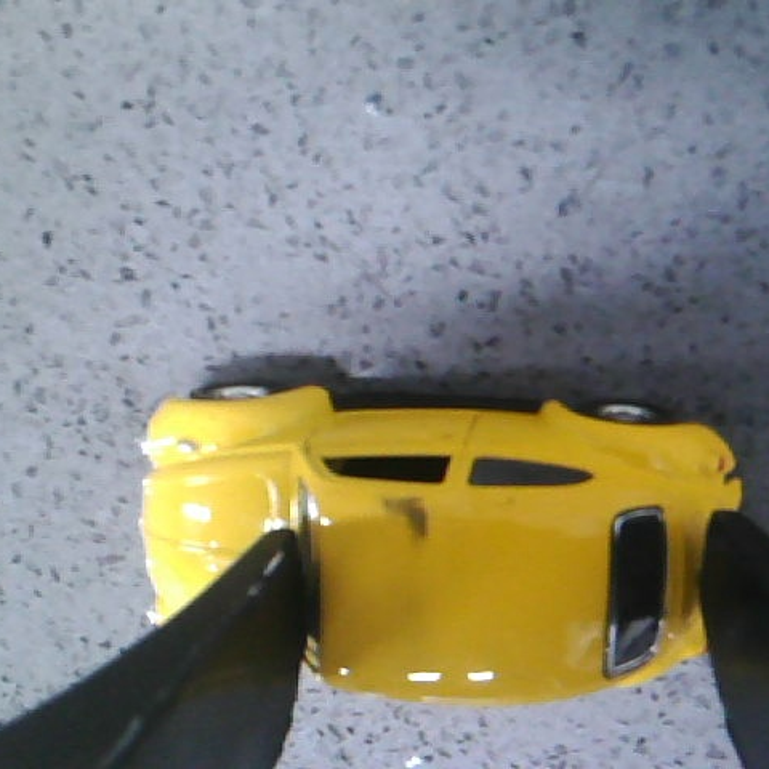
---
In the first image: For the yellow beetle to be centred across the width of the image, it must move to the left.
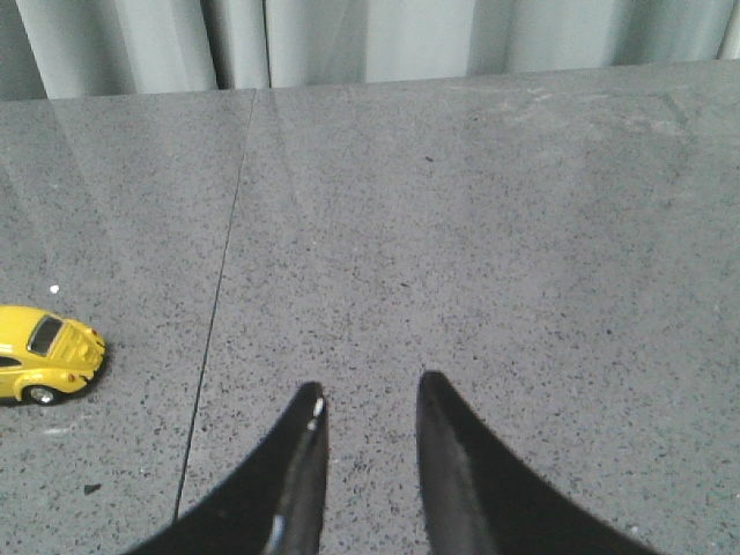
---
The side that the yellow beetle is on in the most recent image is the left.
